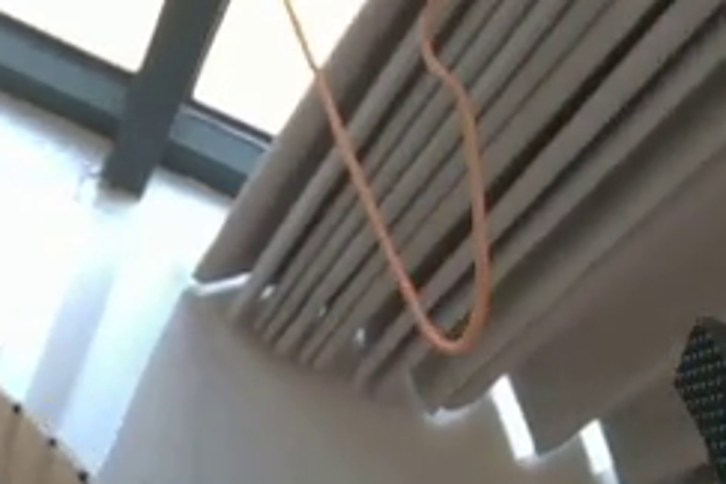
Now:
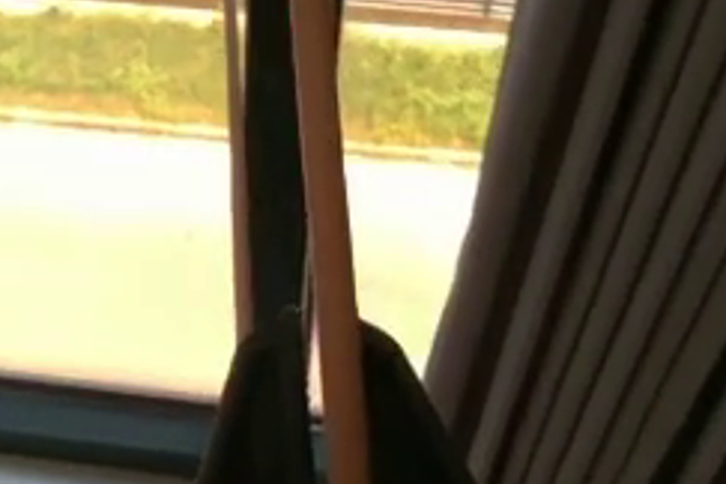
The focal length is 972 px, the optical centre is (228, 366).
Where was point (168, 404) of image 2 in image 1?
[65, 48]
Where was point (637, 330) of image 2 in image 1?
[496, 72]
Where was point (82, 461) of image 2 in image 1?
out of view
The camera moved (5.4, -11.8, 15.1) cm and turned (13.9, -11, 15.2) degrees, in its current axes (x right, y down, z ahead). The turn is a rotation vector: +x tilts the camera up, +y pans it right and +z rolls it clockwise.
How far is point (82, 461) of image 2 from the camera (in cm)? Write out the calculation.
Match in image 1: out of view, so can't triangulate
Estimated depth: about 124.7 cm
